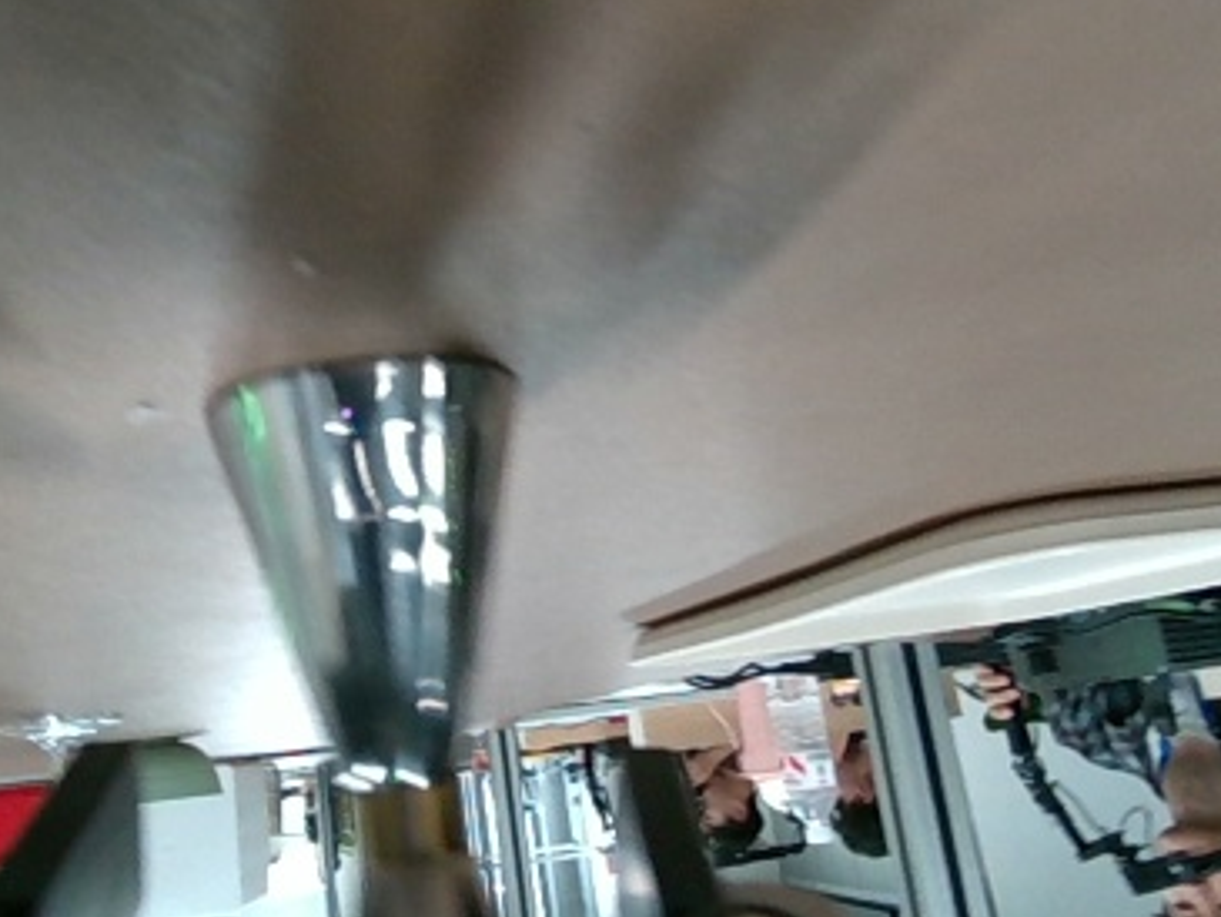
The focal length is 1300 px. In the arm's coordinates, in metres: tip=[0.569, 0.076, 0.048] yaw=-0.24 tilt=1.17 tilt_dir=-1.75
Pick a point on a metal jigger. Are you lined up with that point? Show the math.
Metal jigger: at (369, 557)
Spot straight below the gripper: (324, 425)
Gap right in the picture ≈ 0.006 m
Gap up in the picture ≈ 0.026 m (as if seen from straight overhead; perspective puts the point's pixel below the landing spot)
Picture right, in the arm's axes = (cos(yaw), sin(yaw)) = (cos(-0.24), sin(-0.24)) = (0.971, -0.238)
Picture up, in the arm's axes = (-sin(yaw), cos(yaw)) = (0.238, 0.971)
Move = gap right × picture right + gap up × picture up = 0.006 × (0.971, -0.238) + 0.026 × (0.238, 0.971) = (0.012, 0.024) m
Goal = tip + move = (0.569, 0.076) + (0.012, 0.024) = (0.581, 0.100) m
Length of the move = √(0.012² + 0.024²) = 0.027 m
Lined up (within 0.02 m)? 0.027 ≥ 0.02, so no
